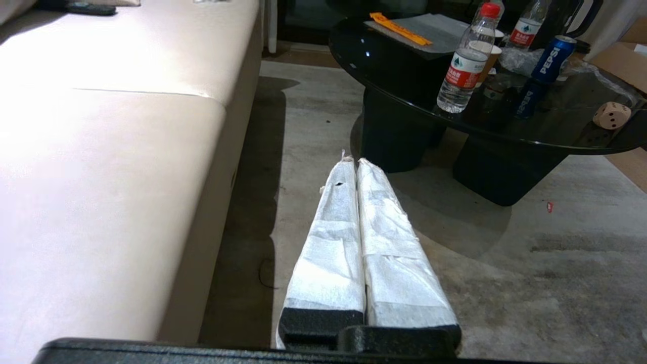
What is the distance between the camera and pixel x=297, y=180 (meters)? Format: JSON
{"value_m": 1.132}
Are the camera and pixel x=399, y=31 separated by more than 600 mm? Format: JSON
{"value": true}
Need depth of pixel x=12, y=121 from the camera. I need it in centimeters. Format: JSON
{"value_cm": 50.2}
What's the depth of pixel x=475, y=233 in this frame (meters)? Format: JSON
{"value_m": 1.056}
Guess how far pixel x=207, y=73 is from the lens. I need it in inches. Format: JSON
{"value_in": 28.1}
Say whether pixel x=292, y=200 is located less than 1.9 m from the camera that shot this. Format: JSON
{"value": true}
